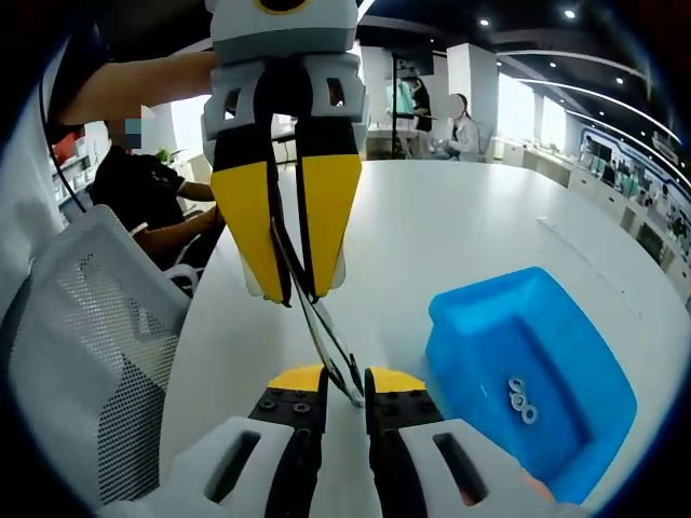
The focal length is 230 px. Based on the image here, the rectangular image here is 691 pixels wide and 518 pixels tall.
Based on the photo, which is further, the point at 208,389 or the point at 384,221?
the point at 384,221

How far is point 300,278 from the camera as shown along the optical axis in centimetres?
7.1

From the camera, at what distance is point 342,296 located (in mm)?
208

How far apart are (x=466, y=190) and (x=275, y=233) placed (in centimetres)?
48.8

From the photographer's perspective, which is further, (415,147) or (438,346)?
(415,147)

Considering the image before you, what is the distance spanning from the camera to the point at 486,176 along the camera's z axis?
1.788 ft

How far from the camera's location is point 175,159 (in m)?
2.730

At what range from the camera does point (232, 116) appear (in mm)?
76

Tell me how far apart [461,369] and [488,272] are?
0.160 m

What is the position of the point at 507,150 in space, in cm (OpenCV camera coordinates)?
(216.6, -153.8, 224.3)

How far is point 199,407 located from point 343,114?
0.664ft

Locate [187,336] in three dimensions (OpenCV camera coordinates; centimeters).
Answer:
(-15.1, 6.8, 17.0)

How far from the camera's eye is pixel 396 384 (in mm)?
87

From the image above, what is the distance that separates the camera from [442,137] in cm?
181.8

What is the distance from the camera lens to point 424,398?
0.238 feet

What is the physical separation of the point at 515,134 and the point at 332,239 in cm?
518.1

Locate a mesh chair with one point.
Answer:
(85,357)

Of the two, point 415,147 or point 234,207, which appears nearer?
point 234,207

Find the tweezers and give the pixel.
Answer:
(322, 335)
